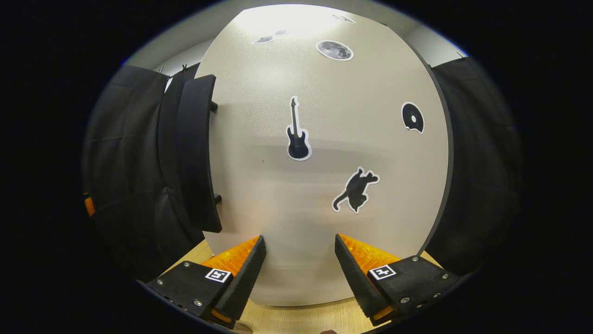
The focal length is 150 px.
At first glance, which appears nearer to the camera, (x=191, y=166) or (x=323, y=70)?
(x=191, y=166)

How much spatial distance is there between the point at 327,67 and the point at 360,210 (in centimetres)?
18.7

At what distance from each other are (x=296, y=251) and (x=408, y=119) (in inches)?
9.24

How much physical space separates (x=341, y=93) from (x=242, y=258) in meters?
0.200

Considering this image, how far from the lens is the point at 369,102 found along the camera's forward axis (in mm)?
131

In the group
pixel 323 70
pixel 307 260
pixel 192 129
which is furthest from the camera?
pixel 307 260

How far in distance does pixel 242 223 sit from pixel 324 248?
0.101 meters

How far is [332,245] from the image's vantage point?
15.0 cm

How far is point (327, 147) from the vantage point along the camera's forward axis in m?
0.134

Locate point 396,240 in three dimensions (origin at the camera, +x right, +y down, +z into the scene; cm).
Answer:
(14.8, 12.0, 16.0)

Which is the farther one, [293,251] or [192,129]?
[293,251]

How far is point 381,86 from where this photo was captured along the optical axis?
5.12 inches

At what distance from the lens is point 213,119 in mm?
122

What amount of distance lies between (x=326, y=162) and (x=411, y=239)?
0.217 m

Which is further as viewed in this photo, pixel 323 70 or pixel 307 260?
pixel 307 260

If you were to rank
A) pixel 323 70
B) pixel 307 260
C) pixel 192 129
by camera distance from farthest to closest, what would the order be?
pixel 307 260 → pixel 323 70 → pixel 192 129

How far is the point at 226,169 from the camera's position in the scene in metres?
0.130

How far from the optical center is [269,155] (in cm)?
13.2

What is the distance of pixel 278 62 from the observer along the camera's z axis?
11.8 cm

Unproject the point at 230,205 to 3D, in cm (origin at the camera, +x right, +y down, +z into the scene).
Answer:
(-7.0, 4.1, 13.5)

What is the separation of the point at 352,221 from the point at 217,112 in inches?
7.76

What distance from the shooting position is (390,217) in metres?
0.152

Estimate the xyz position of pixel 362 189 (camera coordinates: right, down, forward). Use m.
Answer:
(0.068, 0.022, 0.143)
